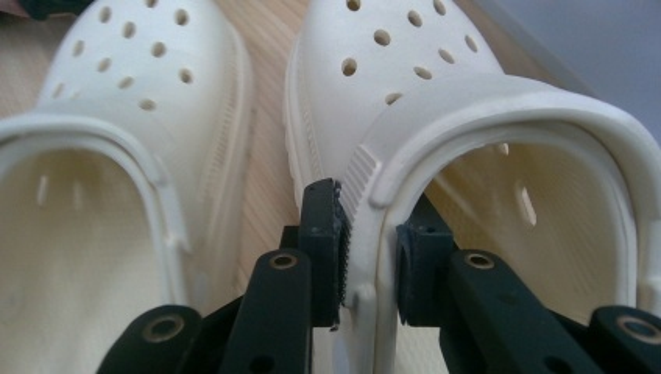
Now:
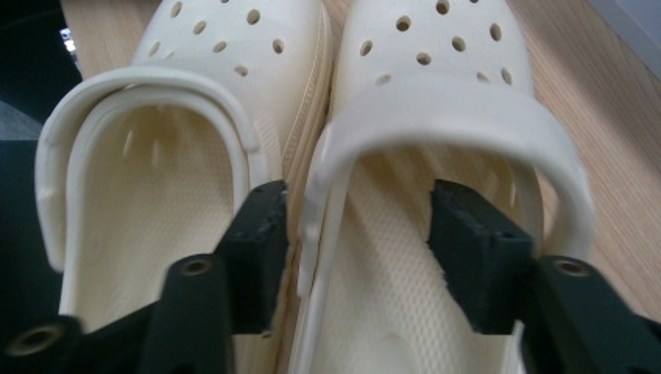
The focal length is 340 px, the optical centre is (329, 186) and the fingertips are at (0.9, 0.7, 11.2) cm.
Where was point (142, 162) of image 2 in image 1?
[61, 206]
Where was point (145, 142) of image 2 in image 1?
[63, 184]
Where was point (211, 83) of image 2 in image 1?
[104, 124]
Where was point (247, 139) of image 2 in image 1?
[151, 174]
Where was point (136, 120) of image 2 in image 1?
[47, 165]
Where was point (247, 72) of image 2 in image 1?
[154, 106]
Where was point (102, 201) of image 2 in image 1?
[17, 251]
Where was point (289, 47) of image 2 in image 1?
[198, 75]
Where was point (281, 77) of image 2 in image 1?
[192, 106]
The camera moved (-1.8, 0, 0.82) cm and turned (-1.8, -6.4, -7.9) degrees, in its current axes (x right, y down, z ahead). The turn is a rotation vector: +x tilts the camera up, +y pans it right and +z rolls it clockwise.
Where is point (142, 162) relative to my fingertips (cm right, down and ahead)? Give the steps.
In image 1: (61, 206)
Lens distortion: small
Without the rotation = (61, 206) rotated by (1.8, 6.4, 7.9) degrees = (118, 162)
Disparity in x = 118 - 142 = -24 px
Pixels from centre = 118 - 329 = -211 px
Depth = (focal length × move right - pixels from centre × move ahead) / disparity = (340 × (-1.8) - (-211) × 0.82) / (-24) = (-612 - (-173.02)) / (-24) = -438.98 / (-24) = 18.3 cm
Right of the camera = (x - centre x) × depth / focal length = (142 - 329) × 18.3 / 340 = -10.1 cm
Down from the camera = (y - centre y) × depth / focal length = (162 - 186) × 18.3 / 340 = -1.3 cm
Offset = (right, down, depth) - fingertips = (-10.1, -1.3, 18.3) - (0.9, 0.7, 11.2) = (-11.0, -2.0, 7.1) cm
Would the fingertips close on that exact spot? no
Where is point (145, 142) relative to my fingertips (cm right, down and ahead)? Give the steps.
In image 1: (63, 184)
Lens distortion: small, but the shift is too small to rely on once the turn is undone
Depth by eye ≈ 18.1 cm
Right of the camera = (x - centre x) × depth / focal length = (145 - 329) × 18.1 / 340 = -9.8 cm
Down from the camera = (y - centre y) × depth / focal length = (142 - 186) × 18.1 / 340 = -2.3 cm
Offset = (right, down, depth) - fingertips = (-9.8, -2.3, 18.1) - (0.9, 0.7, 11.2) = (-10.7, -3.0, 6.9) cm
Would the fingertips close on that exact spot? no
